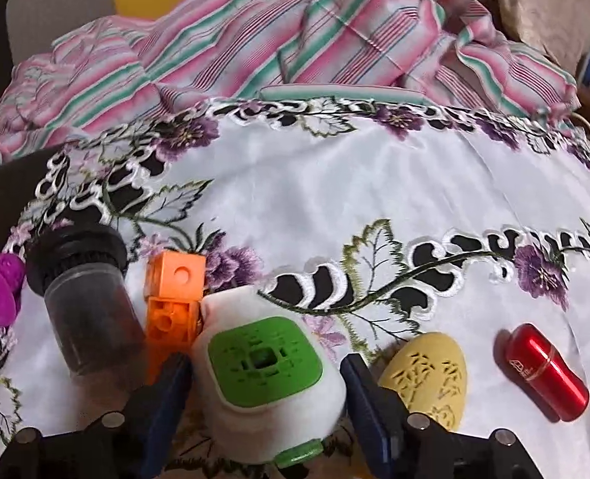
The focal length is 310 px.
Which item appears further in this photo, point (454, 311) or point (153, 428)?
point (454, 311)

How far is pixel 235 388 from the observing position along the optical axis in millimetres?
89

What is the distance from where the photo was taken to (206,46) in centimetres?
43.5

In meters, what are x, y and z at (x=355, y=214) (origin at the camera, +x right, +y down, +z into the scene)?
(0.039, -0.016, 0.201)

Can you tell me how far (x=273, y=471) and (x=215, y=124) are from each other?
25.8 centimetres

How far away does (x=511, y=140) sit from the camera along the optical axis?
0.925ft

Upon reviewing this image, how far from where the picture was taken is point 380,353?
0.474 ft

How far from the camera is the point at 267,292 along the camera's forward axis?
163mm

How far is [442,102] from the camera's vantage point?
36.1 centimetres

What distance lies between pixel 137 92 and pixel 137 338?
0.44m

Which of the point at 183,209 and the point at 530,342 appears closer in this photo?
the point at 530,342

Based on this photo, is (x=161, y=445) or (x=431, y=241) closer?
(x=161, y=445)

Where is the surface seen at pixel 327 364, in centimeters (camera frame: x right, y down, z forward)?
(1.1, 4.2, 9.9)

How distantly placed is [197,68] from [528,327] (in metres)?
0.53

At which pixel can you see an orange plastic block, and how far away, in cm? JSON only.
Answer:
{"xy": [168, 306], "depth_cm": 12.0}

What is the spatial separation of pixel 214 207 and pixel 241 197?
1.9 cm

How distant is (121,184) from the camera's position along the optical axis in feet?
0.67

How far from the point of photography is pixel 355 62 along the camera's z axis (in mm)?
381
